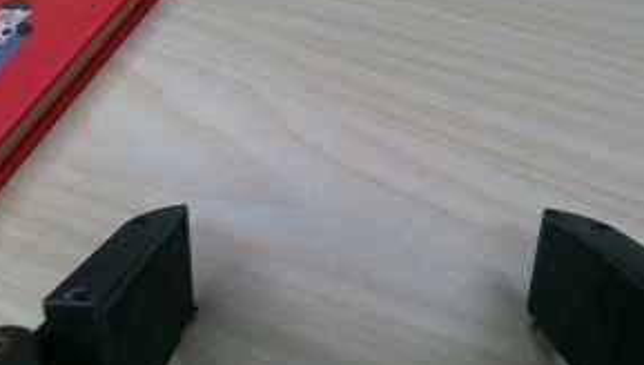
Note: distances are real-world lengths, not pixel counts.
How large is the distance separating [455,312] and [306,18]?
0.098 m

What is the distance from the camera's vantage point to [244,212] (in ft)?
0.377

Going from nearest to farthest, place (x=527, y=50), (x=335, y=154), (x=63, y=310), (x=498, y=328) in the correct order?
(x=63, y=310)
(x=498, y=328)
(x=335, y=154)
(x=527, y=50)

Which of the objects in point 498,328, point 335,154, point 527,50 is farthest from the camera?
point 527,50

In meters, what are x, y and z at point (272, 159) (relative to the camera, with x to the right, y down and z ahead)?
(-0.012, -0.006, 0.123)

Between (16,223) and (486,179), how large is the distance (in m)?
0.114

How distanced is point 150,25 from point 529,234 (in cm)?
12.3

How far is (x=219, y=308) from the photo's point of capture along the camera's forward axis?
103 mm

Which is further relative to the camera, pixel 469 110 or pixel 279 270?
pixel 469 110

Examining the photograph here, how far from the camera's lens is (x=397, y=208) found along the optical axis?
116 mm

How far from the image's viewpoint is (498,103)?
0.134 meters

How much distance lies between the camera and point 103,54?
0.140 metres

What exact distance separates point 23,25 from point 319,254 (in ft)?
0.339

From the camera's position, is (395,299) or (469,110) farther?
(469,110)

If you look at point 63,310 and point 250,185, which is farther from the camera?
point 250,185

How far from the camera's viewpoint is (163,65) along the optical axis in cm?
14.0

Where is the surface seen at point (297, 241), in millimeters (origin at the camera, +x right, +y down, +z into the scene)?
(-6, 14, 111)

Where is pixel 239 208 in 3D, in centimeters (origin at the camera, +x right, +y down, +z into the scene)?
(-2.0, 0.6, 11.6)

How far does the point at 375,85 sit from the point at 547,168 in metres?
0.050

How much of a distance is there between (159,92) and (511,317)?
10.6 cm

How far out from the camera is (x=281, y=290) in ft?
0.344

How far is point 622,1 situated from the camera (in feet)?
0.518

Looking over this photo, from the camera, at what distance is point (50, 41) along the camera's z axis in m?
0.129
